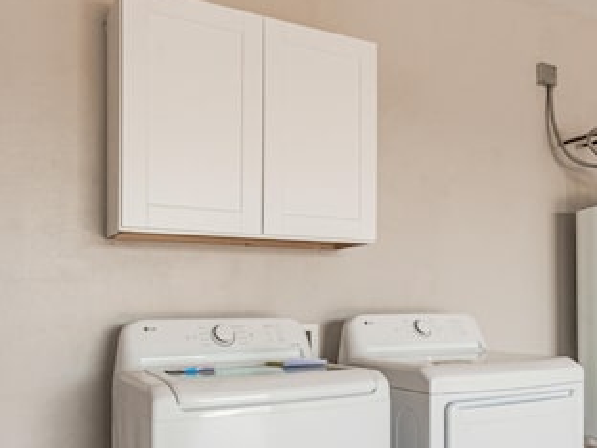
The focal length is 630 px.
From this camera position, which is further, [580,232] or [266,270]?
[580,232]

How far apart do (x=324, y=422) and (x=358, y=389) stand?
130mm

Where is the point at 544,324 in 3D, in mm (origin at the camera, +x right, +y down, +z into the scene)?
(1198, 488, 2919)

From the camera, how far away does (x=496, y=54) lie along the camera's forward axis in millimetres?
2926

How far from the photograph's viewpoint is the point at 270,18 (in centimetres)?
225

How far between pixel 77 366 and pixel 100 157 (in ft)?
2.17

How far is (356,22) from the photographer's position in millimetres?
2607

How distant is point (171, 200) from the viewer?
1931mm

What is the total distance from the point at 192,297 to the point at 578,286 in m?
1.79

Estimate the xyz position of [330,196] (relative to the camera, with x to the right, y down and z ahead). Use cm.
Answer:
(11, -9, 217)

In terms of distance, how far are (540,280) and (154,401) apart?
2.11m

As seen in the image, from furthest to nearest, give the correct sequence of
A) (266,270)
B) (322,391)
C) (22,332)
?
1. (266,270)
2. (22,332)
3. (322,391)

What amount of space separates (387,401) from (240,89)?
106 centimetres

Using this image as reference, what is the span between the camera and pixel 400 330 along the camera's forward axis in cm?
233

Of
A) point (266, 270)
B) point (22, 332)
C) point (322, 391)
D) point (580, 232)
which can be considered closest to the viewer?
point (322, 391)

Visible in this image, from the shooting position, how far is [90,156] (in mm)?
2102

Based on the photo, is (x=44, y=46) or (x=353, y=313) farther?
(x=353, y=313)

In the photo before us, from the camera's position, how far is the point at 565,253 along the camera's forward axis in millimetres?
3026

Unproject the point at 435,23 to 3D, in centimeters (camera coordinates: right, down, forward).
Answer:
(61, -87, 279)

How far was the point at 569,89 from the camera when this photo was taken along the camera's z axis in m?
3.12

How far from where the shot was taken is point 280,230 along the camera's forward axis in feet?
6.81

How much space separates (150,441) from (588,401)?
6.80ft

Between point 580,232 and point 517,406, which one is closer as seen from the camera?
point 517,406
